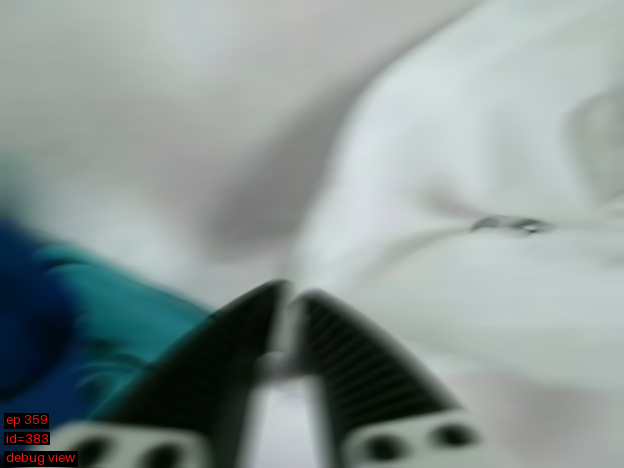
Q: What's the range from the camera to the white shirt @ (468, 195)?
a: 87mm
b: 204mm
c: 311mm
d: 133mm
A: d
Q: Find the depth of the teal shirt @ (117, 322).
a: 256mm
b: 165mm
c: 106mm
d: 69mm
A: b
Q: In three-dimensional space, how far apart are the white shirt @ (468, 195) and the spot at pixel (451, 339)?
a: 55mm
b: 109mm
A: a
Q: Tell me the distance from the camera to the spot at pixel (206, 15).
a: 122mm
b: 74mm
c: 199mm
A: a
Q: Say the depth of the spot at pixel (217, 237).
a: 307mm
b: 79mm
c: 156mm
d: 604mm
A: c
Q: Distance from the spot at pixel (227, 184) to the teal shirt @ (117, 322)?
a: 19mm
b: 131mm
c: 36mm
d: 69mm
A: d
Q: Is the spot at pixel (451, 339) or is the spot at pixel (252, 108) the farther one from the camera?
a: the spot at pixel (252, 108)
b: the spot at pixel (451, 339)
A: b
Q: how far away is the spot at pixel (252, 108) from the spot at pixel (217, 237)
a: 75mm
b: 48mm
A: b
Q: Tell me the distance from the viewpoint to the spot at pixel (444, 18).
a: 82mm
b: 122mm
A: b
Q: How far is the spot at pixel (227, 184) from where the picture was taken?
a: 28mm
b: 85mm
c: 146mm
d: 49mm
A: c
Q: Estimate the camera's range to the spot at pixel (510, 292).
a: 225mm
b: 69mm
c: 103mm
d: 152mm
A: d
